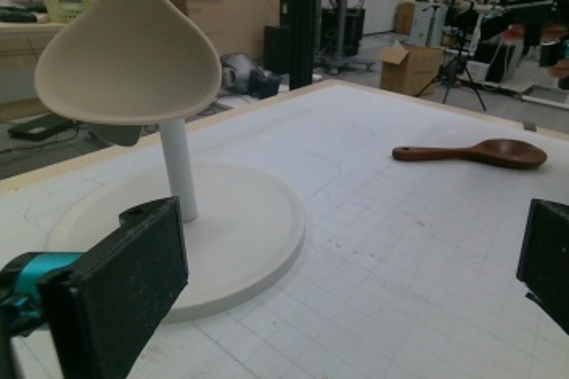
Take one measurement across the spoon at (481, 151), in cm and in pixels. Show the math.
Actual size ~ 19.4 cm
Opposite edges: (401, 146), (545, 155)
Apparent size = sqrt((545 - 401)**2 + (155 - 146)**2) = 144 px
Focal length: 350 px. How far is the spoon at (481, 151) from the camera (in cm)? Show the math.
Depth = focal length * actual size / apparent size = 350 * 19.4 / 144 = 47.2 cm
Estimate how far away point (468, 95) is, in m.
3.127
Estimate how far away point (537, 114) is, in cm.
278.2
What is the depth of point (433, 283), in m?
0.273
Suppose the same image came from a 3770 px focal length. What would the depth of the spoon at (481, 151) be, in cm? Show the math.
Depth = focal length * actual size / apparent size = 3770 * 19.4 / 144 = 507.9 cm
